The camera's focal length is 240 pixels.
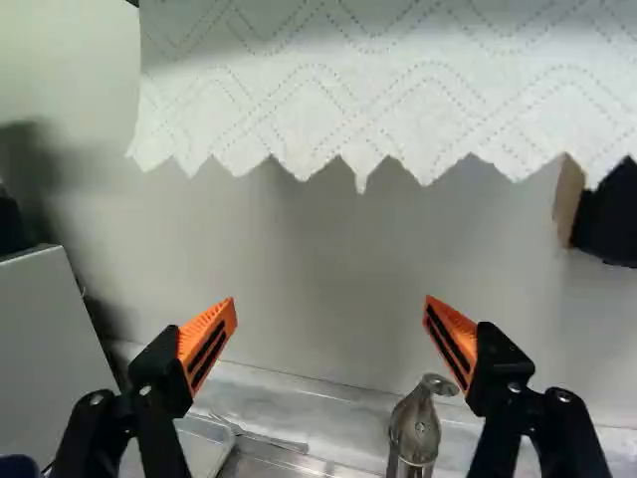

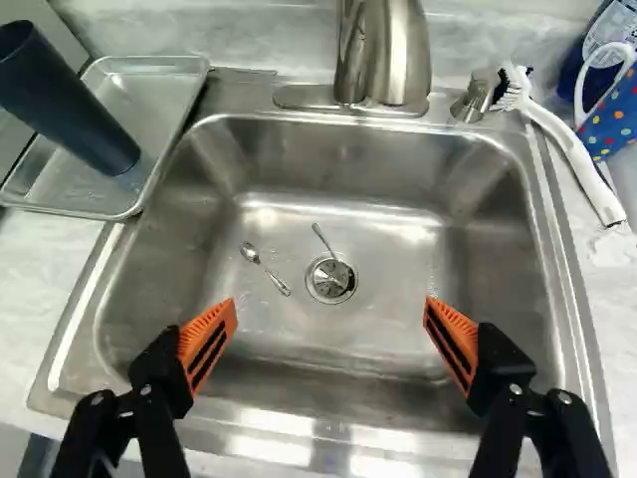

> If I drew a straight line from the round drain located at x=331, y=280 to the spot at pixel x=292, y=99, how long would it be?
34.7cm.
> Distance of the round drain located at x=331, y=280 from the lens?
51.4cm.
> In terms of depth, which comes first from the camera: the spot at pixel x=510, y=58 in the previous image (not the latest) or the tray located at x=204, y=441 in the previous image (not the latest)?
The spot at pixel x=510, y=58 in the previous image (not the latest).
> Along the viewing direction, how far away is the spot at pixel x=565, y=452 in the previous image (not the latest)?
8.0cm.
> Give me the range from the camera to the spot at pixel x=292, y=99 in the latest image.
39.6cm.
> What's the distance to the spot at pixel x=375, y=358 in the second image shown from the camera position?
45.1cm.
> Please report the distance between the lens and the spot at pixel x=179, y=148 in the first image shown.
9.5cm.
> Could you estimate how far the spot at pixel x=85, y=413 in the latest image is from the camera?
9.2cm.
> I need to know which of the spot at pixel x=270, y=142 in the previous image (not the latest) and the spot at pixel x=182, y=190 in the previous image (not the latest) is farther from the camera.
The spot at pixel x=182, y=190 in the previous image (not the latest).
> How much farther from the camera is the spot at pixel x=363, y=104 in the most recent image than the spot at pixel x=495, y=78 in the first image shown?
31.2cm.
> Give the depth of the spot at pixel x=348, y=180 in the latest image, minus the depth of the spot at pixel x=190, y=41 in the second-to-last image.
39.6cm.
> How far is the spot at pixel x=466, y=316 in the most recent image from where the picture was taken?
42.2cm.
